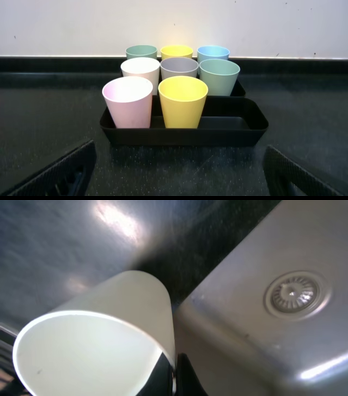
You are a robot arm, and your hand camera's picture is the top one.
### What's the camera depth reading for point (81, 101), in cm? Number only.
38.6

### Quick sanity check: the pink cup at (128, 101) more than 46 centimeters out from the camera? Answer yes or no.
no

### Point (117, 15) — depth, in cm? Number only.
42.5

